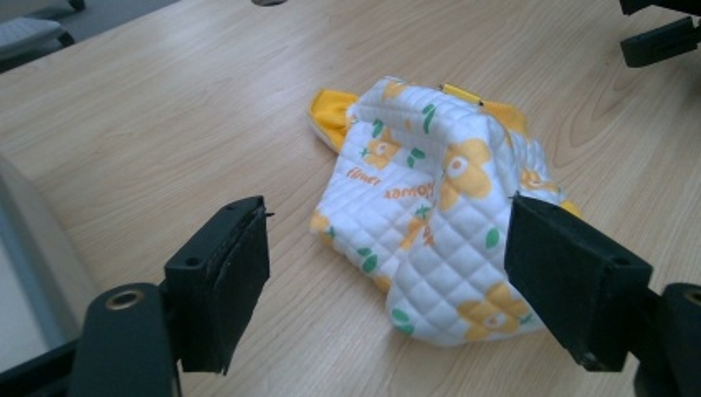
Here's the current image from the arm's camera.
- How far back from the lens is point (181, 123)?
1: 7.1 centimeters
2: 3.4 centimeters
3: 14.6 centimeters
4: 30.0 centimeters
- 4
- Does point (308, 353) or point (235, 101) sit farther from the camera?
1: point (235, 101)
2: point (308, 353)
- 1
- Where along the depth axis is point (118, 80), counting from the camera?
1: 34.5 centimeters
2: 74.1 centimeters
- 1
